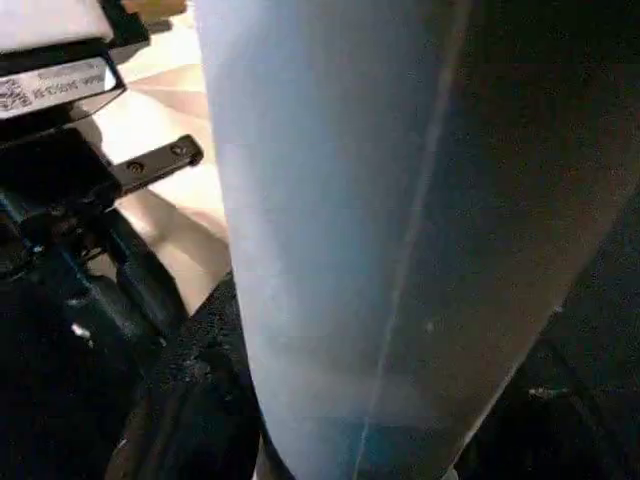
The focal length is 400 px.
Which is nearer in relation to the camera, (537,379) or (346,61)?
(346,61)

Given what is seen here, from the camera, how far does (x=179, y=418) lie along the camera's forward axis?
0.062 meters

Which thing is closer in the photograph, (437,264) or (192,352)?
(437,264)

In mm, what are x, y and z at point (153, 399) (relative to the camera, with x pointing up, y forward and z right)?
(-25, 64, -27)

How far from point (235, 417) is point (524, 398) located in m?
0.052

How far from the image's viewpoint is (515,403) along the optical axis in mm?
71

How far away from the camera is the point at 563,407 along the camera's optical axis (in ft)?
0.214

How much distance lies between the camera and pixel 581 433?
0.063 metres

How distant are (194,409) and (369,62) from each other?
57 mm

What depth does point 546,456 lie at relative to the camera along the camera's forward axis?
0.214ft

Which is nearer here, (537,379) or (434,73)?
(434,73)

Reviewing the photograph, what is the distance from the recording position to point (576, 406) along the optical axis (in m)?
0.065

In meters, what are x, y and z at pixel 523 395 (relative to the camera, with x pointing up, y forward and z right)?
(-0.027, 0.070, 0.036)

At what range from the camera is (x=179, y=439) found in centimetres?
6.1

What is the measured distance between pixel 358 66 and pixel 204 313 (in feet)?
0.189

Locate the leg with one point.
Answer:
(330, 230)

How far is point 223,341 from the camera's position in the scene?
7.3cm
